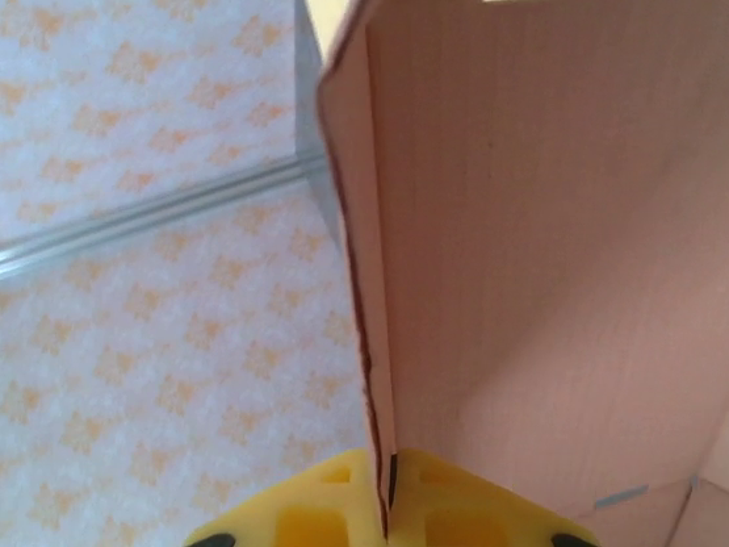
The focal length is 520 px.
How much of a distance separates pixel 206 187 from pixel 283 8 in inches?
13.29

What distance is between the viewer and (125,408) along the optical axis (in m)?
0.710

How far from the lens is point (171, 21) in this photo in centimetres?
48.4

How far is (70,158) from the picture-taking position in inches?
24.09

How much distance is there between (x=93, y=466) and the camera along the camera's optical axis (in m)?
0.685

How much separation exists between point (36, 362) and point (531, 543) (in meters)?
0.806

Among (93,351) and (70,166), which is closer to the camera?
(70,166)

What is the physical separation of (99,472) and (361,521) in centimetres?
74.5

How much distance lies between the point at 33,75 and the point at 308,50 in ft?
0.822

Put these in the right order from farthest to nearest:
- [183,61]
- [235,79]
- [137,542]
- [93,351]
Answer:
[93,351]
[137,542]
[235,79]
[183,61]

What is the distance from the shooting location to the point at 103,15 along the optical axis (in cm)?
45.2

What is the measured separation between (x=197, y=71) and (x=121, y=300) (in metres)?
0.361

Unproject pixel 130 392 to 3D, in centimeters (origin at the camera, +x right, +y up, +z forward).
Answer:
(-32.1, -16.4, 71.7)

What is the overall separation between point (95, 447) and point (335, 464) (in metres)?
0.732

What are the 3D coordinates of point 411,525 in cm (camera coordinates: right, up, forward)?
(0.6, -3.2, 6.5)

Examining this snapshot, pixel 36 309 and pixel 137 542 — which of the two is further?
pixel 36 309

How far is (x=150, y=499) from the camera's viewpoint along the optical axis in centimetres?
68.2

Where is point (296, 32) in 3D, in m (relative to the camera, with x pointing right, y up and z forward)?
(-0.069, 0.246, 0.530)

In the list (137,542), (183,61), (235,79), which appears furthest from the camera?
(137,542)

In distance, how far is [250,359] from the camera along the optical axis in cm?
75.0

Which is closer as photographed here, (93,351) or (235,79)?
(235,79)

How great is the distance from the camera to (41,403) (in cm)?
69.9

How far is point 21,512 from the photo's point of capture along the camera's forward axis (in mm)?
660
